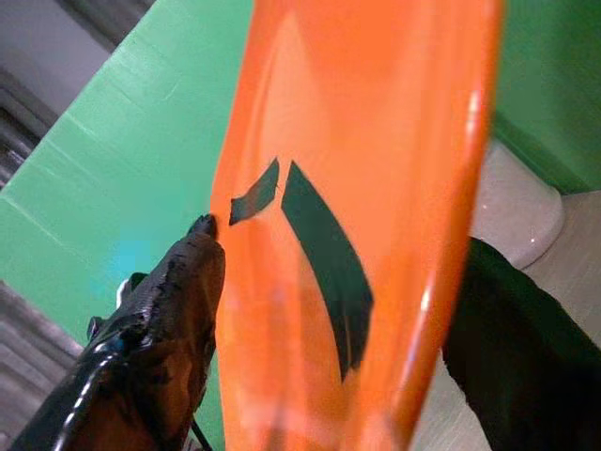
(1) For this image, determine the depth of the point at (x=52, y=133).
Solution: about 449 millimetres
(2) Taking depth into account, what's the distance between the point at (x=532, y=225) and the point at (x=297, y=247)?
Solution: about 303 millimetres
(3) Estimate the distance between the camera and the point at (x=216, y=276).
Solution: about 84 millimetres
